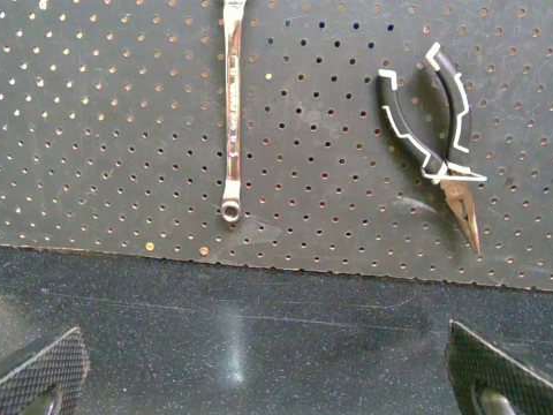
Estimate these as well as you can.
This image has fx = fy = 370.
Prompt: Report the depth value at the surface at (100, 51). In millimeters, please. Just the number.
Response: 299

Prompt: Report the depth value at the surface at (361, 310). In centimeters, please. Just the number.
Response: 32

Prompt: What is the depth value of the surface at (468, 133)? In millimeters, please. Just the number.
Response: 295

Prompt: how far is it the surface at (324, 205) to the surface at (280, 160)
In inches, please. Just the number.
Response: 2

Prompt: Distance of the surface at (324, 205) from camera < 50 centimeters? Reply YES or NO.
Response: YES

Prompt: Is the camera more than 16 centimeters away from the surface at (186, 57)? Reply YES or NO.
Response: YES

